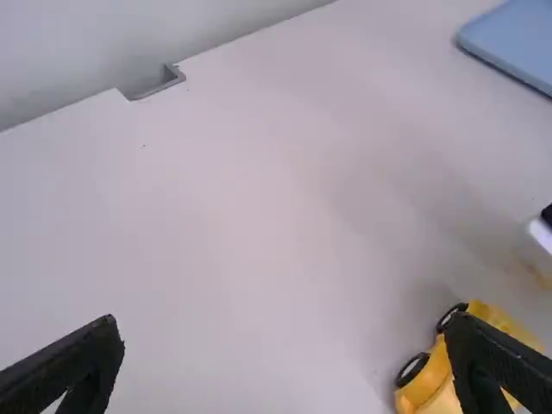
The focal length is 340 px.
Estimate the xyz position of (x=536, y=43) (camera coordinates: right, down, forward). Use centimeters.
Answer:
(36.3, -24.0, 48.0)

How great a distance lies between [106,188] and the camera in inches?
10.63

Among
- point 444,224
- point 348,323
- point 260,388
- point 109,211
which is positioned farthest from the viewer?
point 444,224

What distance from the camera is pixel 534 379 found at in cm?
6.3

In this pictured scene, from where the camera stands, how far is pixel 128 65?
14.06 inches

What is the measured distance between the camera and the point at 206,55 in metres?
0.386

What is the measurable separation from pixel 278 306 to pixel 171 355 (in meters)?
0.074

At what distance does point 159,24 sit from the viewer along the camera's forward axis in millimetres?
352

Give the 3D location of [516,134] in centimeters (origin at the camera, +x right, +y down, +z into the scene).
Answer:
(25.7, -8.4, 36.9)

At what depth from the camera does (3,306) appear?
0.695ft

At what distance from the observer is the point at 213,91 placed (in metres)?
0.351

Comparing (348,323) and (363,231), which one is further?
(363,231)

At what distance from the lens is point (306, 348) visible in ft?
0.717

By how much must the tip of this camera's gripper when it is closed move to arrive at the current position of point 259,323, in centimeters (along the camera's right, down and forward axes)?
(-1.7, 4.1, 13.0)

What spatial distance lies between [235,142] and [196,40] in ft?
0.557

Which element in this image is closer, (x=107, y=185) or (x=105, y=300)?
(x=105, y=300)

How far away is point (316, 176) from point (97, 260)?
186 mm

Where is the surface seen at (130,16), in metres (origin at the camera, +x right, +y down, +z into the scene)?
(-0.150, -0.189, 0.326)

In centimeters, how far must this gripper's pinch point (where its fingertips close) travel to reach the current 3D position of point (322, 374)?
13.8

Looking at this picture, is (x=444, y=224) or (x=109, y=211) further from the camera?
(x=444, y=224)

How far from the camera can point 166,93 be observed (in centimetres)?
34.2

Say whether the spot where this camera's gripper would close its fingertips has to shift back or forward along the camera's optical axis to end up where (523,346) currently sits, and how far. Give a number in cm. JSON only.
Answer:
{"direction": "back", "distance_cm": 2.3}

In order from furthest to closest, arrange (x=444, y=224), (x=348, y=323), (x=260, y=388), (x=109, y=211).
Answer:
(x=444, y=224) > (x=109, y=211) > (x=348, y=323) > (x=260, y=388)

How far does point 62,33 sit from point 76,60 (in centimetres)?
2.7

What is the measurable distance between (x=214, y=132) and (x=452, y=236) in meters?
0.231

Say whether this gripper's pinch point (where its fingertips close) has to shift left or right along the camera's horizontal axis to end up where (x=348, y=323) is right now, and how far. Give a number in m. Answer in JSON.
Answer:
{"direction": "right", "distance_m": 0.044}

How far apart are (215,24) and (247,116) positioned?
0.490 ft
